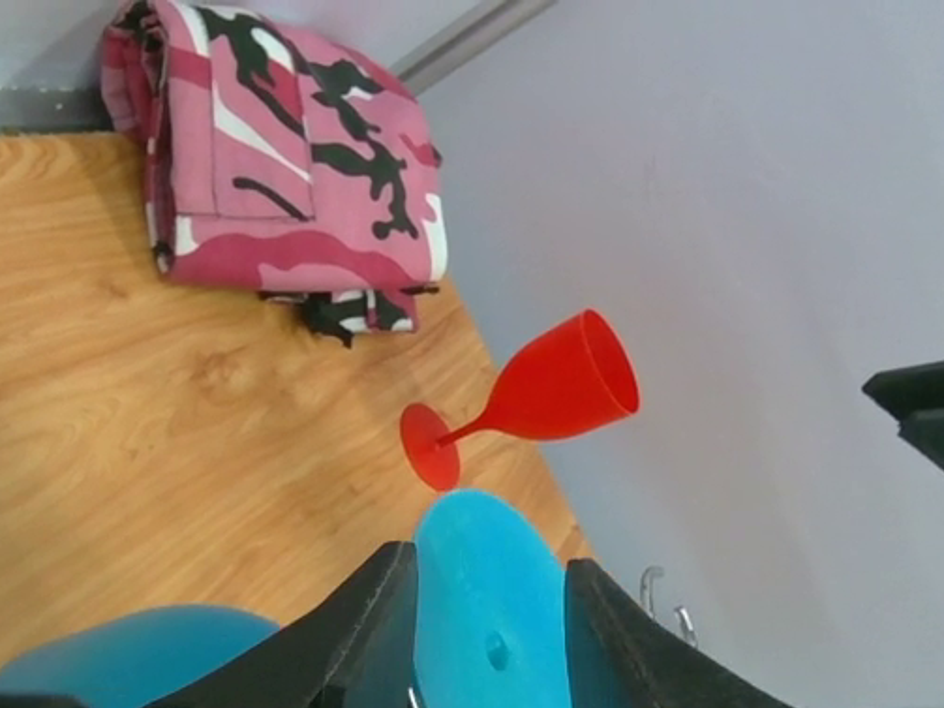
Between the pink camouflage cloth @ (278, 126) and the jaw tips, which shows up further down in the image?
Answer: The jaw tips
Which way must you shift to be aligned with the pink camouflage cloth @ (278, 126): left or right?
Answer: Left
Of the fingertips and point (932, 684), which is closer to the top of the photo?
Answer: The fingertips
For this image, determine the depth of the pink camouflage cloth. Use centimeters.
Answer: Roughly 48.6 centimetres
